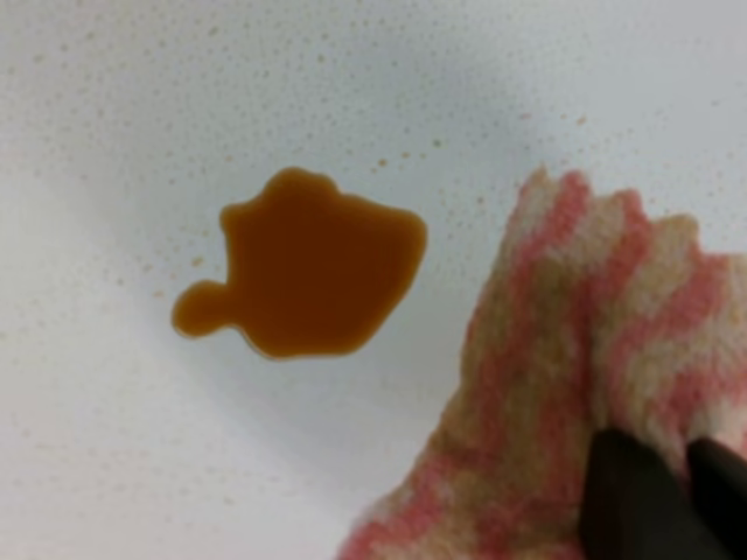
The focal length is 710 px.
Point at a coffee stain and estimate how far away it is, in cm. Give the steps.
Pixel: (306, 278)
Edge pixels: (267, 356), (337, 188)
Size in pixels = sqrt((337 - 267)^2 + (356 - 188)^2) = 182 px
Actual size: about 5.1 cm
Depth = focal length * actual size / size in pixels = 710 * 5.1 / 182 = 19.9 cm
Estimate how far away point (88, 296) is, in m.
0.203
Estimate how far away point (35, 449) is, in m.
0.203
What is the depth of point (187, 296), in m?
0.201
